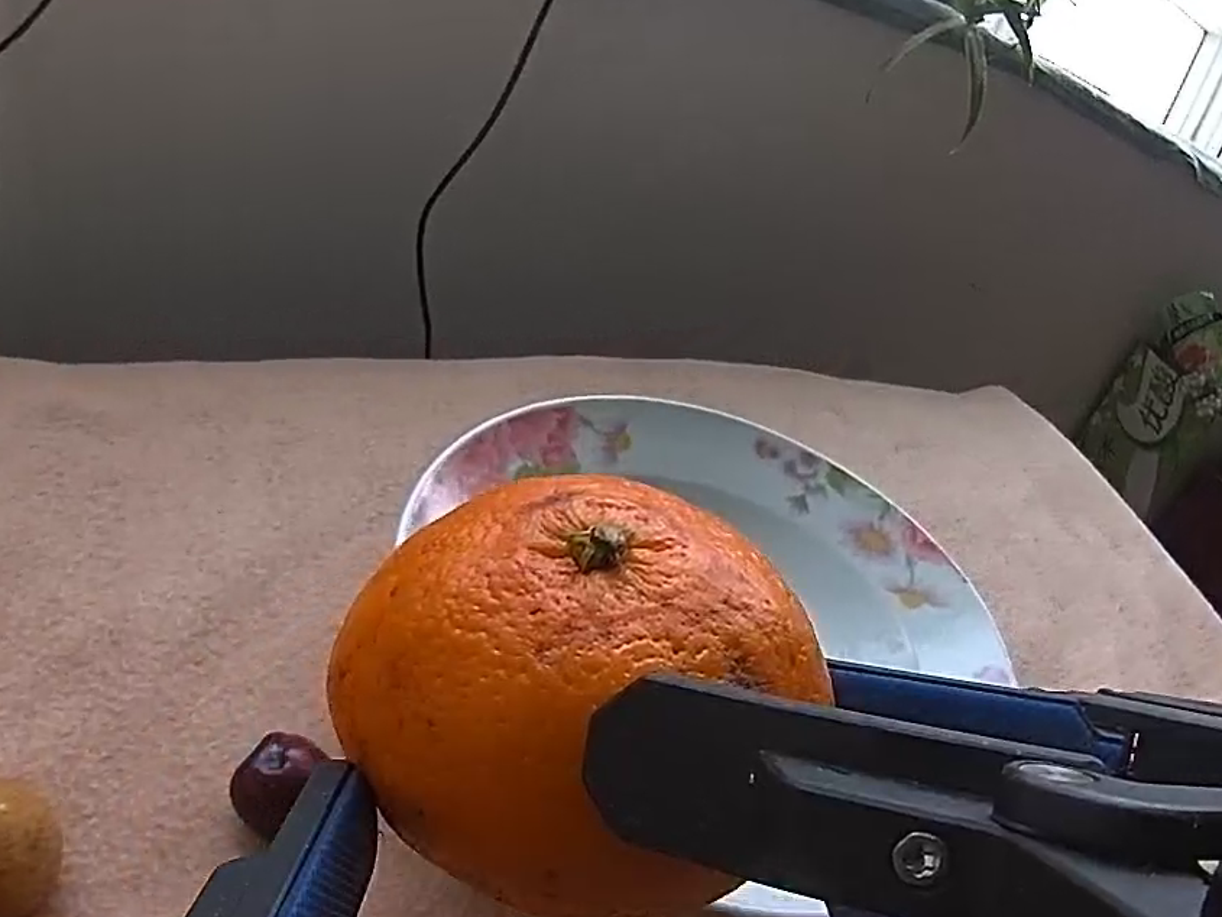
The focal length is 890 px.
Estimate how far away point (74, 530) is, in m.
0.22
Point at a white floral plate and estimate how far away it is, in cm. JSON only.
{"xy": [871, 577], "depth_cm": 27.8}
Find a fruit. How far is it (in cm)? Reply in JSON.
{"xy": [477, 655], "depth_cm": 10.5}
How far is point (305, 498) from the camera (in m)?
0.26
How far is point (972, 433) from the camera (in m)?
0.43
